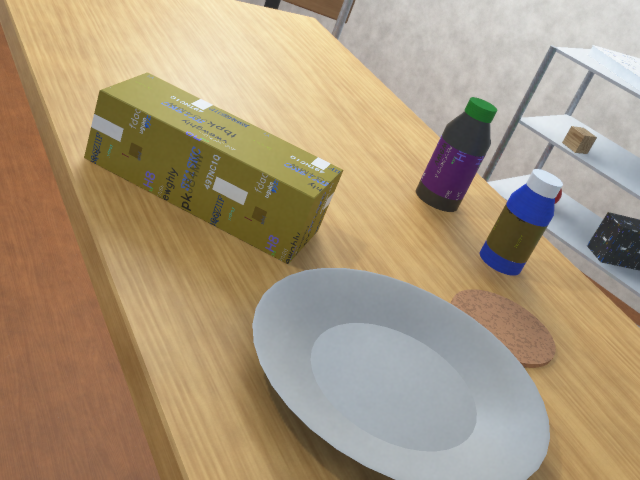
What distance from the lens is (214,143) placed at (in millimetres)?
622

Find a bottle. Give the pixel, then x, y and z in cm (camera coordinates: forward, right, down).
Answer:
(457,157), at (79.9, 13.9, -8.3)

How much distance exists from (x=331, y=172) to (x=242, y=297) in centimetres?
14.1

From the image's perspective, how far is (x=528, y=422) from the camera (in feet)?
1.783

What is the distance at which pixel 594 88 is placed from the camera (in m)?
2.976

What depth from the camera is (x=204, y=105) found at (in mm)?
676

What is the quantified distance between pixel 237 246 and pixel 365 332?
126 millimetres

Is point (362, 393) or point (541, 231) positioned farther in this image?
point (541, 231)

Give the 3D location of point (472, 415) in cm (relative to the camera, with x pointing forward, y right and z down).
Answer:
(54.9, 10.6, 12.2)

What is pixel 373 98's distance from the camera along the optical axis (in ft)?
3.460

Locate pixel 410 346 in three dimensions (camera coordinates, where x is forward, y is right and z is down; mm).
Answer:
(592, 68, 80)

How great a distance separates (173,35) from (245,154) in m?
0.424

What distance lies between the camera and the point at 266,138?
0.665 metres

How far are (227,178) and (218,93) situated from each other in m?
0.285

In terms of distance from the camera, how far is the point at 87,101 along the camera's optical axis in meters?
0.751

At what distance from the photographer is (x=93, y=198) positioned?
0.616 meters

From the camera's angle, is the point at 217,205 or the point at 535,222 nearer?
the point at 217,205

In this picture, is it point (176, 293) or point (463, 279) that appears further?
point (463, 279)
